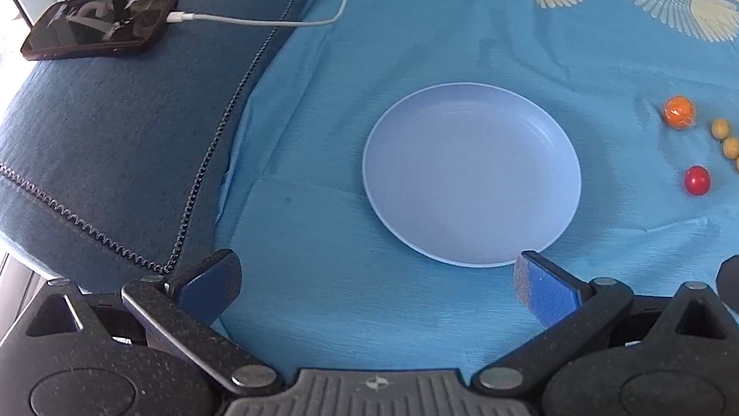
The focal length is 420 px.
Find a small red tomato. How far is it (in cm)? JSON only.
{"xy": [698, 181], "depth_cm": 33.5}
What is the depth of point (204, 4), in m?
0.357
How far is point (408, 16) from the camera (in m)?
0.523
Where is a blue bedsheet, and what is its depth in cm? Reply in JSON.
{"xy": [334, 291], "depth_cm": 32.2}
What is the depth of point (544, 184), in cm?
36.0
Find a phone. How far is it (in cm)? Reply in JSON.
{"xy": [126, 23], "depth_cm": 29.3}
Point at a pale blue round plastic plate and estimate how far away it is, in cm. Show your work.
Pixel: (469, 170)
Edge pixels: (363, 157), (579, 193)
Span in the image = sqrt((579 - 363)^2 + (193 - 157)^2) = 219 px
Real span ≈ 19.6 cm
Depth = focal length * real span / span in the image = 420 * 19.6 / 219 = 37.6 cm
